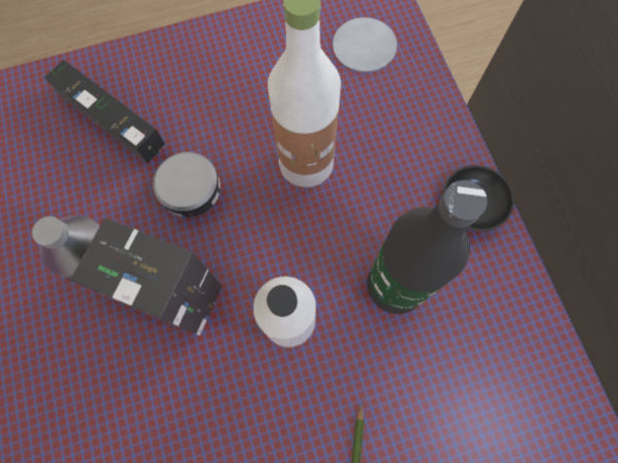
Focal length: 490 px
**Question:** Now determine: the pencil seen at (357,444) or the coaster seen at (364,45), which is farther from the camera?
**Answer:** the coaster

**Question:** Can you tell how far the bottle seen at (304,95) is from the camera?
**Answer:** 48.1 cm

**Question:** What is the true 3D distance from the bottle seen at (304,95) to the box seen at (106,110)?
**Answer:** 32.9 cm

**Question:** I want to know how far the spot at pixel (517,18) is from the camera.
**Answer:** 105.1 cm

